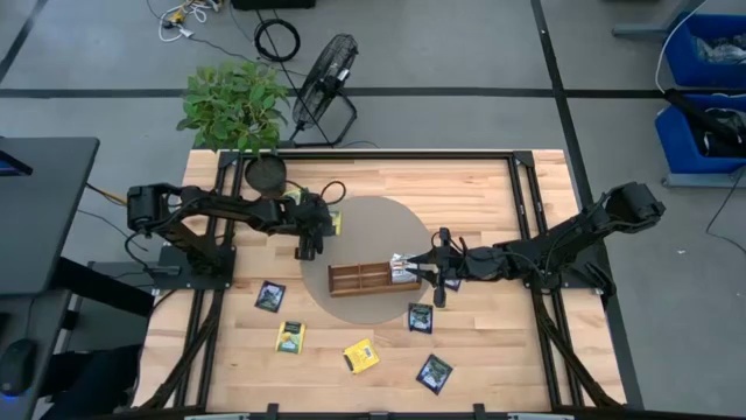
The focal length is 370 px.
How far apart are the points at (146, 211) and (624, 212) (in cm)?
89.1
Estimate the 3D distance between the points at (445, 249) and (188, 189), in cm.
53.2
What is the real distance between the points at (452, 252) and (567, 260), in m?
0.297
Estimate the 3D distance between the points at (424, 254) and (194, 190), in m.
0.517
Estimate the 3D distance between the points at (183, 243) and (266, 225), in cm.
18.5
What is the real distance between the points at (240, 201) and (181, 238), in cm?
15.5
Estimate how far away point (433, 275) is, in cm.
85.2
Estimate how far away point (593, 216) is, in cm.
69.1
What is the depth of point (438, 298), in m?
0.810
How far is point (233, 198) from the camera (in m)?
0.777
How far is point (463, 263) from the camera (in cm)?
83.0
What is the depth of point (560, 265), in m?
0.885
